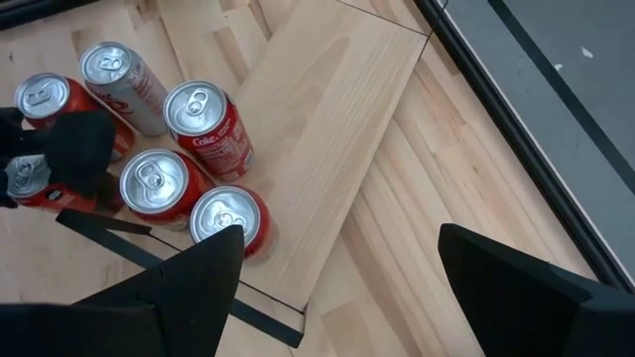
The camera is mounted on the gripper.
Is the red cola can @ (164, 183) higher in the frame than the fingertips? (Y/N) Y
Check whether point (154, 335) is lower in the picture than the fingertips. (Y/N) Y
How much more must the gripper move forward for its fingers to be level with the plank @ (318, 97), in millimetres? 341
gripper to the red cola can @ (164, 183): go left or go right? left
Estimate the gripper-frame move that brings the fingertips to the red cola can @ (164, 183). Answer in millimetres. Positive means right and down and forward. -133, 38, 147
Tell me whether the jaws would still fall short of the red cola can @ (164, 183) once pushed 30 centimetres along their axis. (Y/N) N
